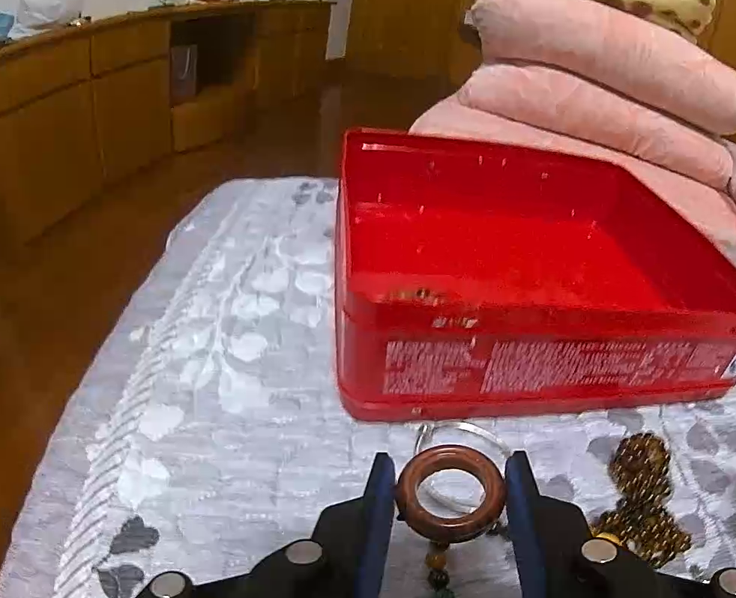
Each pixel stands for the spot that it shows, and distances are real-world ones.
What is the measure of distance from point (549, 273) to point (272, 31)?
2210mm

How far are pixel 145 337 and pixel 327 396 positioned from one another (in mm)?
114

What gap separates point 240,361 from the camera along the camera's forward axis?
23.0cm

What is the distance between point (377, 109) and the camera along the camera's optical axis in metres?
2.553

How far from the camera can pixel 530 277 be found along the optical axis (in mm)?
318

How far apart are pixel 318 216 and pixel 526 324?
22.6 centimetres

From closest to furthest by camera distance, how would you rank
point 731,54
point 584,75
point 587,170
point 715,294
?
point 715,294 < point 587,170 < point 584,75 < point 731,54

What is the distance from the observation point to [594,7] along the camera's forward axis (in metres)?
0.720

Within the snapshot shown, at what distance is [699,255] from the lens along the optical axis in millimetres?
264

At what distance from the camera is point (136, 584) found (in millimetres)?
132

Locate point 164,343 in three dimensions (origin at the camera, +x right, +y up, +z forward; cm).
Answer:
(-11.3, -2.2, 23.6)

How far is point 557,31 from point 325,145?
131.7 cm

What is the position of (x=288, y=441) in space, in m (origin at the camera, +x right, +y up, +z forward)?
(-0.036, -0.061, 0.194)

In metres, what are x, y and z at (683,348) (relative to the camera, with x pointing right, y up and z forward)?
(0.157, -0.022, 0.191)

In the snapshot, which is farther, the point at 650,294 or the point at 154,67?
the point at 154,67

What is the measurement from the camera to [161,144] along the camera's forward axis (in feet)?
5.258

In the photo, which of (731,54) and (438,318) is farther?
(731,54)

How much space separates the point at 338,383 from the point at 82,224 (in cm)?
148.8

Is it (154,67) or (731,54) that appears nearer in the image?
(154,67)

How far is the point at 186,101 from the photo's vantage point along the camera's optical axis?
1.693 metres

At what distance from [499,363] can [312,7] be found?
264.4 cm

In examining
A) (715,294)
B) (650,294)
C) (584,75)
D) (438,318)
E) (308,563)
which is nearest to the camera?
(308,563)

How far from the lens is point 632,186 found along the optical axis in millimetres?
344
